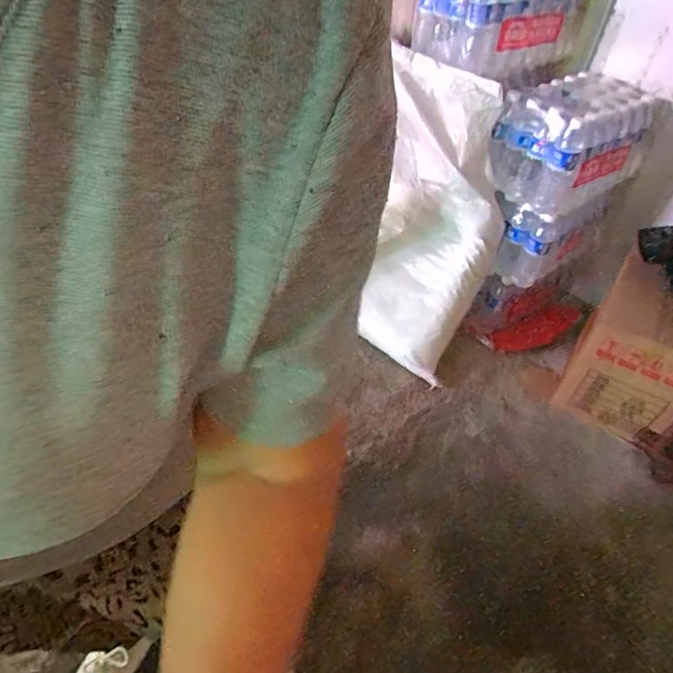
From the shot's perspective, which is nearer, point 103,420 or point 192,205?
point 192,205

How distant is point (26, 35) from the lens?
12.5 cm

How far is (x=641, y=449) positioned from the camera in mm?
1295

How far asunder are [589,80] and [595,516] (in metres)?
1.22

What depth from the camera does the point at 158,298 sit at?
169mm

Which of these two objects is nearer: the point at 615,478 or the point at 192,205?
the point at 192,205

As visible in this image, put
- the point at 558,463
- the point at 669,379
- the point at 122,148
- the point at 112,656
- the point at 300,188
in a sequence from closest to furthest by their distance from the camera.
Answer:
the point at 122,148, the point at 300,188, the point at 112,656, the point at 669,379, the point at 558,463

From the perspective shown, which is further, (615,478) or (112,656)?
(615,478)

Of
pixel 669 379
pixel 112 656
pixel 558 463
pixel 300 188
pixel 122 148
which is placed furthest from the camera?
pixel 558 463

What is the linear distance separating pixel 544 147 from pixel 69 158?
1277mm

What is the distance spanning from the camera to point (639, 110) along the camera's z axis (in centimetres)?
131.2

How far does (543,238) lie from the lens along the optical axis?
1.38 meters

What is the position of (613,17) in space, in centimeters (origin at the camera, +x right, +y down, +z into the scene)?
(76.1, -87.6, 136.0)

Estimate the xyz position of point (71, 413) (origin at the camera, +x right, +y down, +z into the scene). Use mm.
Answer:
(-91, 26, 170)

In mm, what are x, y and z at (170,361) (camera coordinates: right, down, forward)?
(-61, 9, 183)

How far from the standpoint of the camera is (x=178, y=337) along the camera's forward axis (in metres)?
0.18

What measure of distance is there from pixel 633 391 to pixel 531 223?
51.8 centimetres

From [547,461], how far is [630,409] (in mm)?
257

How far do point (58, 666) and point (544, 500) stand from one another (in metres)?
1.15

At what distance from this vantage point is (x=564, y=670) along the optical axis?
0.88 meters

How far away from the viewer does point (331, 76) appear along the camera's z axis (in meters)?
0.15

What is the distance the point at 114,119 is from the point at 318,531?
0.97 metres

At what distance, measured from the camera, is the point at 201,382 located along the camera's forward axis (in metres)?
0.20
